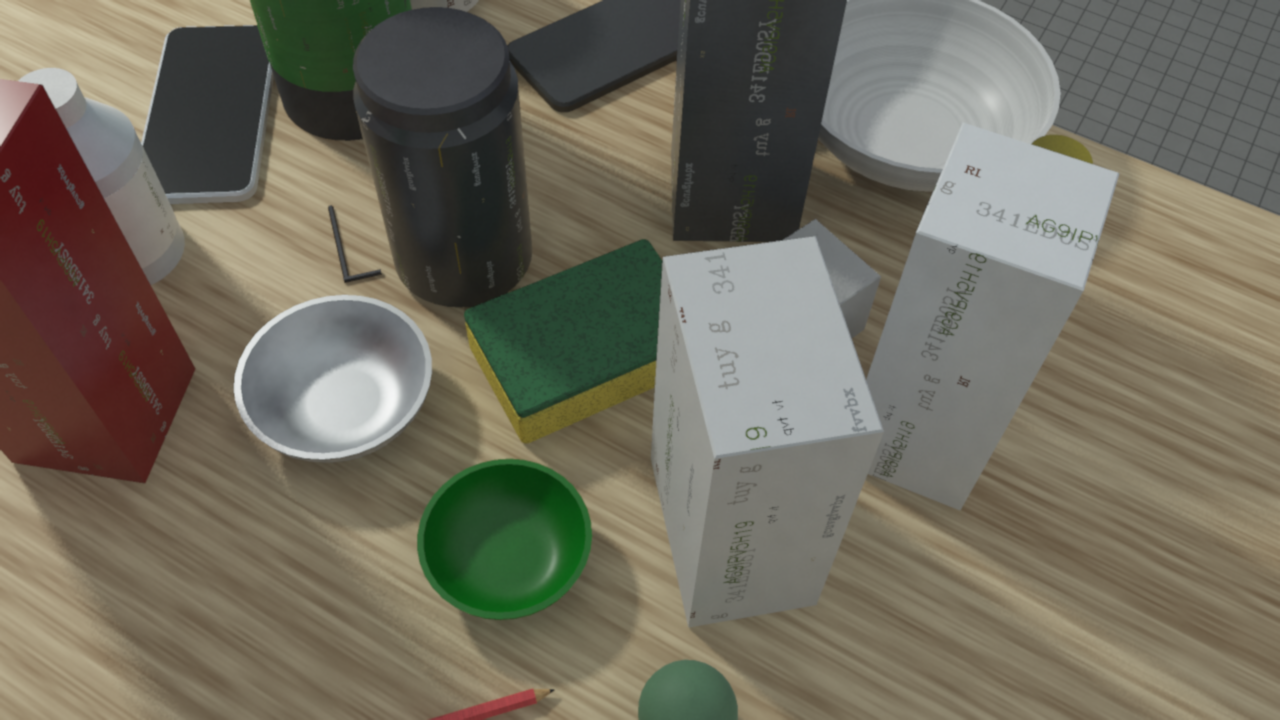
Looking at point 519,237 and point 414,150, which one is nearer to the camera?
point 414,150

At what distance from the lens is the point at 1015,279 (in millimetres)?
439

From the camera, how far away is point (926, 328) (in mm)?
483

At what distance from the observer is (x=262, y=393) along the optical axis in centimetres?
59.3

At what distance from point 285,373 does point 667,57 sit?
0.314 m

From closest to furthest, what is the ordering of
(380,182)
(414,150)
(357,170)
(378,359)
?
(414,150)
(380,182)
(378,359)
(357,170)

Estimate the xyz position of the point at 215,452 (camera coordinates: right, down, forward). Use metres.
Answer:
(-0.213, 0.046, 0.589)

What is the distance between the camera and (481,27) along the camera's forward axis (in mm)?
548

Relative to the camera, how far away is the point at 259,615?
543 mm

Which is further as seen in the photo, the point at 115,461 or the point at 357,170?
the point at 357,170

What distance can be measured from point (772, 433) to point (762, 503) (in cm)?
4.4

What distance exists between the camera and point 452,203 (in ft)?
1.853

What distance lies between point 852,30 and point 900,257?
6.26 inches

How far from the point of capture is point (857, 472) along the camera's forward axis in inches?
17.29

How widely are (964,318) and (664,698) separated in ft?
0.648

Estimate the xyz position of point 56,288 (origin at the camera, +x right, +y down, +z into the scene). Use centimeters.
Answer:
(-23.7, -2.9, 47.8)

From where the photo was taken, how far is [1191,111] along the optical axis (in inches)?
64.38
